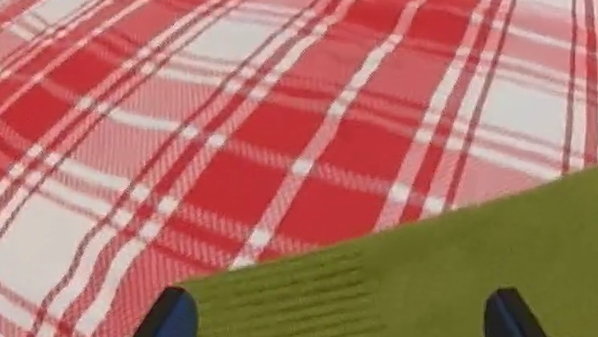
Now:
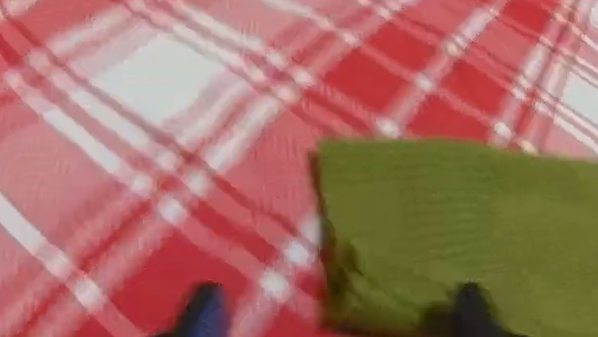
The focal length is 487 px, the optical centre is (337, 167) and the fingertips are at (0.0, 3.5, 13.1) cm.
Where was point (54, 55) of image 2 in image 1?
out of view
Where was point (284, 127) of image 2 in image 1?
[148, 270]
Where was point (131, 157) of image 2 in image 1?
out of view
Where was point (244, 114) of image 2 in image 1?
[109, 266]
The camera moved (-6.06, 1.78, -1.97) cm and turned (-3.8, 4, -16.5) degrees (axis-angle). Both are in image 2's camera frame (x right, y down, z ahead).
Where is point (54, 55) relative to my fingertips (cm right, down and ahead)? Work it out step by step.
In image 1: out of view, so can't triangulate
Depth ≈ 15.7 cm
Right of the camera ≈ -10.6 cm
Down from the camera ≈ -4.2 cm
From the fingertips = (right, down, depth) - fingertips = (-10.6, -4.2, 15.7) - (0.0, 3.5, 13.1) = (-10.6, -7.7, 2.6) cm
Between the fingers? no
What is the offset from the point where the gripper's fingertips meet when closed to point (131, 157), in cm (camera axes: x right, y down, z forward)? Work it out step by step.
In image 1: out of view, so can't triangulate
Depth ≈ 14.1 cm
Right of the camera ≈ -6.4 cm
Down from the camera ≈ -0.3 cm
From the fingertips = (right, down, depth) - fingertips = (-6.4, -0.3, 14.1) - (0.0, 3.5, 13.1) = (-6.4, -3.8, 1.0) cm
Between the fingers? no
